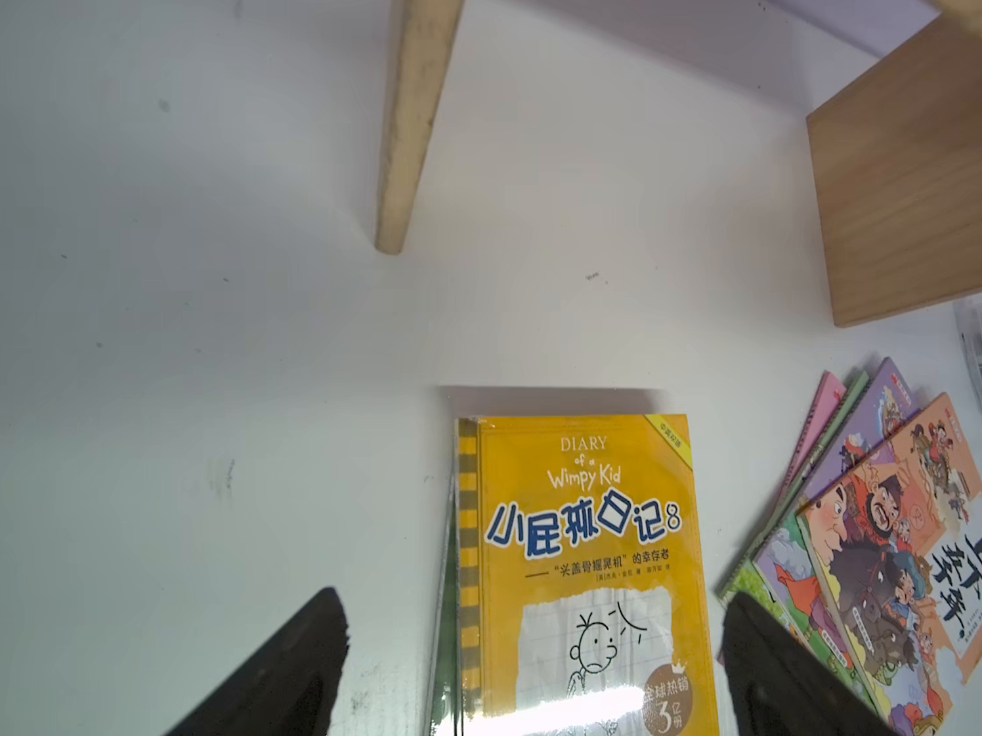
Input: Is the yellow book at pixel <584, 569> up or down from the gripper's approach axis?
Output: down
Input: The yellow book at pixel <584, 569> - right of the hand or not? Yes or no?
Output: yes
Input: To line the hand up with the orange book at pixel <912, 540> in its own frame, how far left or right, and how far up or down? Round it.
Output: right: 31cm, down: 20cm
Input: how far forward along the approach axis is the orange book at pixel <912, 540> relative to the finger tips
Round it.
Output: 20cm
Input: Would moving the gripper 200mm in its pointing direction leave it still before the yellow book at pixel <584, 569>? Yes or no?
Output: no
